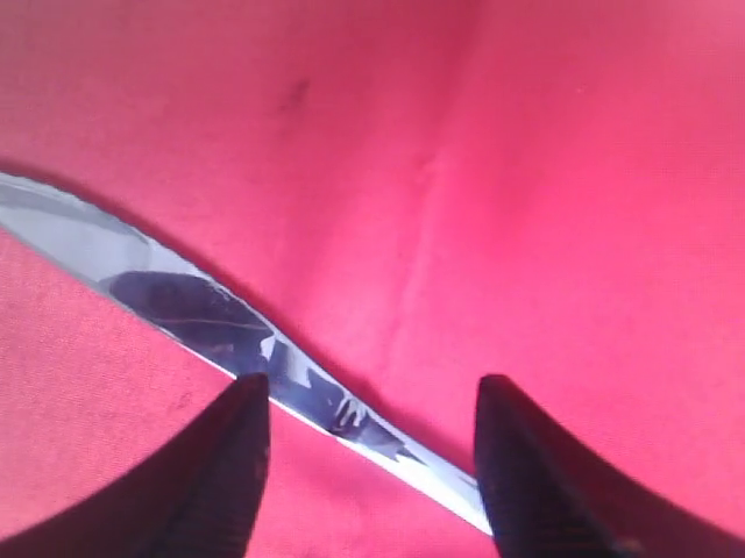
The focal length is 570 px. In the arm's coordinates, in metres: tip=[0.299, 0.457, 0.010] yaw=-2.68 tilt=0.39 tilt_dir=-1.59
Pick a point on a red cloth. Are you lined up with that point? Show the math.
Red cloth: at (459, 191)
Going straight down, the gripper lands at: (354, 387)
Offset right in the picture: about 0.028 m
Offset up in the picture: about 0.051 m
Picture right, in the arm's axes = (cos(yaw), sin(yaw)) = (cos(-2.68), sin(-2.68)) = (-0.895, -0.445)
Picture up, in the arm's axes = (-sin(yaw), cos(yaw)) = (0.445, -0.895)
Move = offset right * picture right + offset up * picture up = 0.028 * (-0.895, -0.445) + 0.051 * (0.445, -0.895) = (-0.002, -0.058) m
Target = tip + move = (0.299, 0.457) + (-0.002, -0.058) = (0.297, 0.399) m
Distance to move = sqrt((-0.002)^2 + (-0.058)^2) = 0.058 m
Lined up (within 0.02 m)? 0.058 >= 0.02, so no
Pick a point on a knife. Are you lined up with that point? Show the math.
Knife: at (112, 256)
Going straight down, the gripper lands at: (354, 387)
Offset right in the picture: about -0.058 m
Offset up in the picture: about 0.032 m
Picture right, in the arm's axes = (cos(yaw), sin(yaw)) = (cos(-2.68), sin(-2.68)) = (-0.895, -0.445)
Picture up, in the arm's axes = (-sin(yaw), cos(yaw)) = (0.445, -0.895)
Move = offset right * picture right + offset up * picture up = -0.058 * (-0.895, -0.445) + 0.032 * (0.445, -0.895) = (0.066, -0.003) m
Target = tip + move = (0.299, 0.457) + (0.066, -0.003) = (0.365, 0.454) m
Distance to move = sqrt(0.066^2 + (-0.003)^2) = 0.066 m
Lined up (within 0.02 m)? 0.066 >= 0.02, so no
